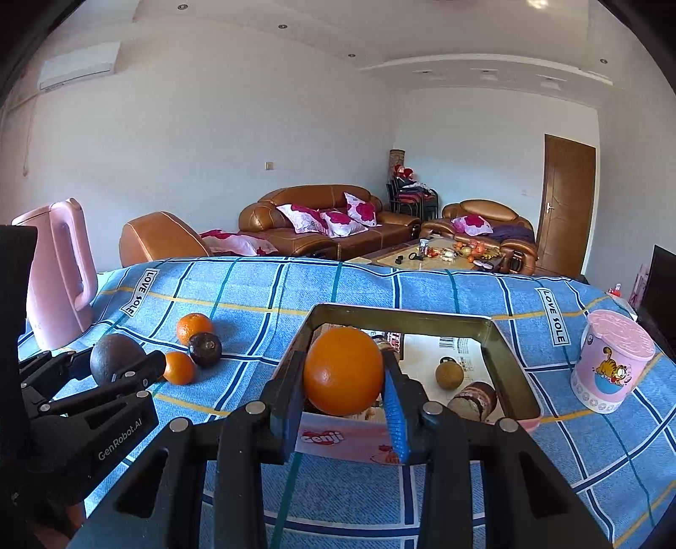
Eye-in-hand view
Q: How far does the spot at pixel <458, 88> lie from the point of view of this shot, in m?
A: 3.007 m, roughly.
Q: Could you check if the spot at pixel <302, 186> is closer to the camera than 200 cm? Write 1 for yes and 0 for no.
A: 0
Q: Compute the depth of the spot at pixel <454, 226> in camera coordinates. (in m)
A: The depth is 3.099 m.
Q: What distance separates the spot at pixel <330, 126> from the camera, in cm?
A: That's 294.4 cm.
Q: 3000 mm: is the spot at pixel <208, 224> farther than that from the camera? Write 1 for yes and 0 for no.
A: 0
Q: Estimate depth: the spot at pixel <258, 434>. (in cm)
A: 6.6 cm.
